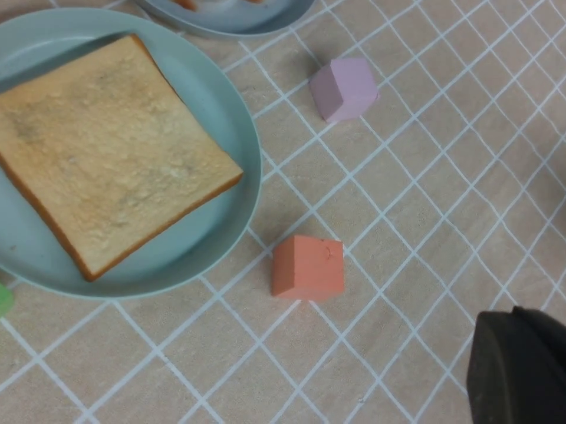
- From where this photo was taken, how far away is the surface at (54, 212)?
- about 29.9 centimetres
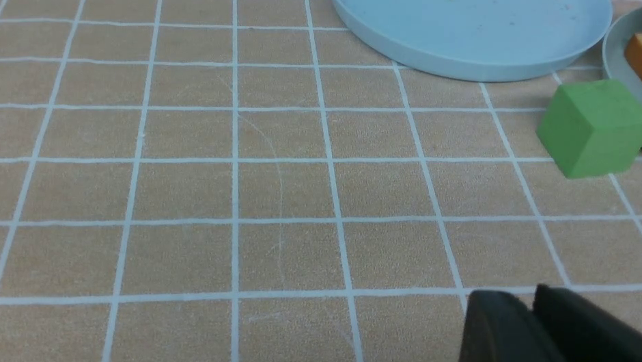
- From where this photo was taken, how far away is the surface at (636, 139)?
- about 31.4 centimetres
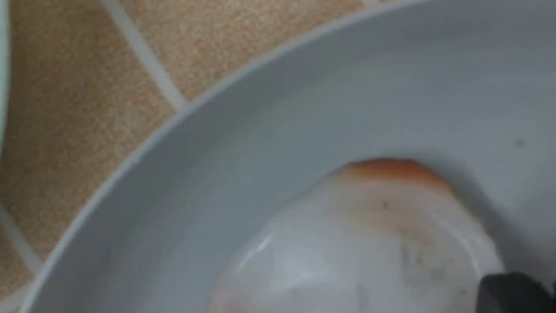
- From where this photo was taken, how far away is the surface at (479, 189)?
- about 13.0 centimetres
